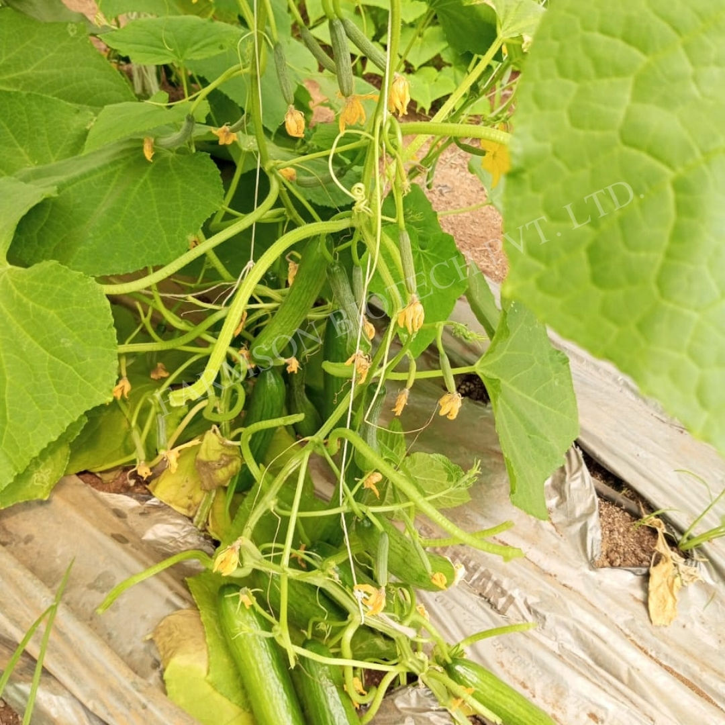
Find the depth of the spot at pixel x=562, y=131. In millimeters, please. Digits only. -> 557
Find the depth of the large green leaf at x=529, y=404. In millimeters, please. Digits only. -> 1034
Could you figure out which of the spot at pixel x=102, y=541 and the yellow flower at x=495, y=160 is farther away? -> spot at pixel x=102, y=541
Is the spot at pixel x=184, y=585 nearer the camera than the spot at pixel x=58, y=292 is? -> No
Work out how far the young cucumber at x=291, y=309 is from the camera's viewpoint. In millimeters, please. Digits only. -> 977
Could you tell me how far apart the yellow flower at x=495, y=160 and the young cucumber at x=291, y=309 really are in millimeters? Digits only. -> 258
distance the spot at pixel x=58, y=292 and the large green leaf at x=529, y=404
In millimeters, please. Digits only. -> 492
So how far is the spot at pixel x=102, y=541 from the spot at pixel x=184, y=585 in millimeters? Digits only. -> 98
